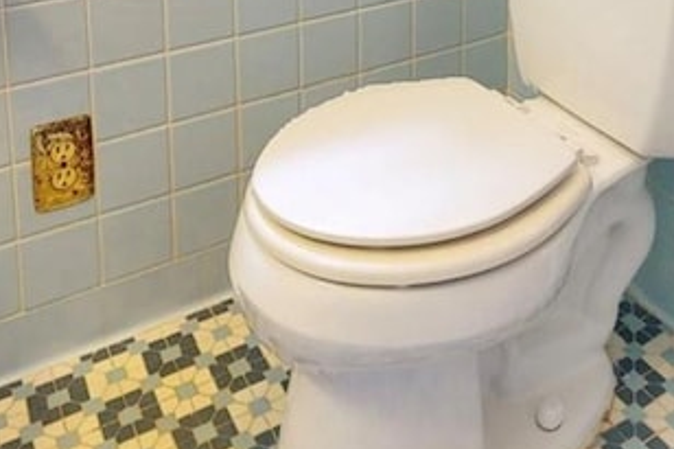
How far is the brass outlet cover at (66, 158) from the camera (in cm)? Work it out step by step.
Edge pixels: (62, 119), (62, 209)
Actual size ≈ 13.6 cm
Size in the image = 209 - 119 = 90 px
Focal length ≈ 1140 px
Distance from the camera = focal length × actual size / size in the image = 1140 × 13.6 / 90 = 172.3 cm
